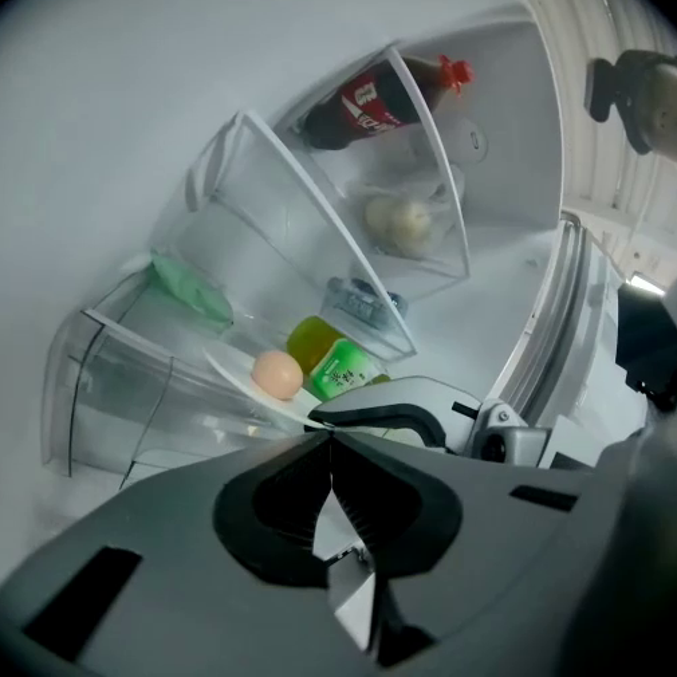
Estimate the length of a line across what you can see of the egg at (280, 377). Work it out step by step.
Physical size ≈ 4.6 cm
Edge pixels: (259, 356), (296, 393)
Size in pixels = √((296 − 259)² + (393 − 356)²) = 52 px
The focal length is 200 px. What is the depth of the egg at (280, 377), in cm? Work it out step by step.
Distance from the camera = focal length × physical size / size in pixels = 200 × 4.6 / 52 = 17.7 cm
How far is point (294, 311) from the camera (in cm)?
49.9
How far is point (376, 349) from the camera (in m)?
0.424
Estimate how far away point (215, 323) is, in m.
0.277
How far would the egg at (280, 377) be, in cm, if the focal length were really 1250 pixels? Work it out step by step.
Distance from the camera = focal length × physical size / size in pixels = 1250 × 4.6 / 52 = 110.6 cm
